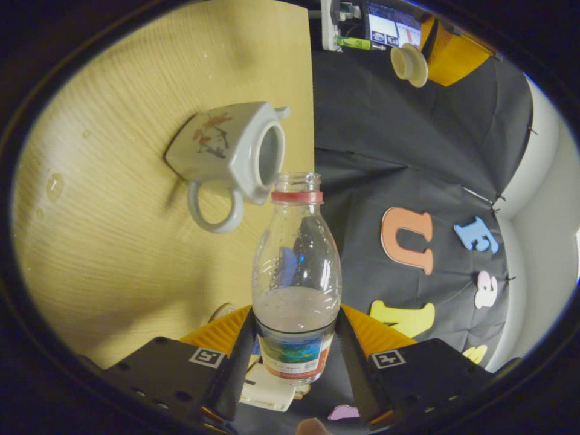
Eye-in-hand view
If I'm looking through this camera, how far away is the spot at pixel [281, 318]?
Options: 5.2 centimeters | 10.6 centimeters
10.6 centimeters
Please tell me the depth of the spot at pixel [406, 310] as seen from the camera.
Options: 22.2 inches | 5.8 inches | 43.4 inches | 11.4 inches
22.2 inches
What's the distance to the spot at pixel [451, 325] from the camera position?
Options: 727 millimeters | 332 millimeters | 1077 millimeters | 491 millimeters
491 millimeters
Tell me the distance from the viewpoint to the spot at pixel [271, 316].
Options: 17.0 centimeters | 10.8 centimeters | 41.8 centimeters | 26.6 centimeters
10.8 centimeters
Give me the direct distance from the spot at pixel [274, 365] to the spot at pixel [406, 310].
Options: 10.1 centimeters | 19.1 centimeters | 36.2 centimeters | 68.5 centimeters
68.5 centimeters
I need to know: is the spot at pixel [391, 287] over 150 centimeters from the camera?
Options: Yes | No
No
